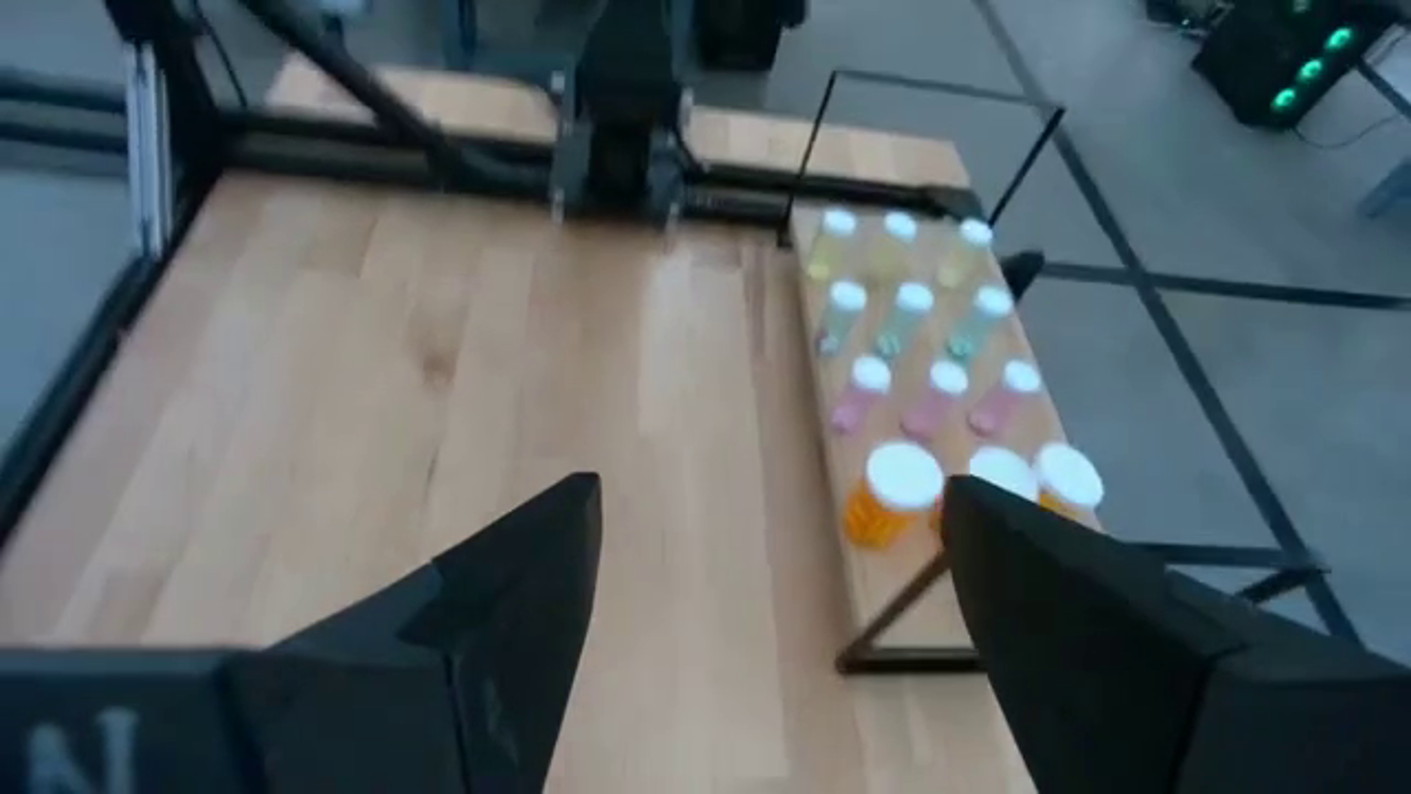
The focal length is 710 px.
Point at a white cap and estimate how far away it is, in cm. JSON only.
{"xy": [905, 470], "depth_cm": 42.8}
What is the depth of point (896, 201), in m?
0.762
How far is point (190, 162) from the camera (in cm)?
61.6
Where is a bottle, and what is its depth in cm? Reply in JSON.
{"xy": [1021, 382], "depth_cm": 50.0}
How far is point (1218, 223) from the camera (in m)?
2.487
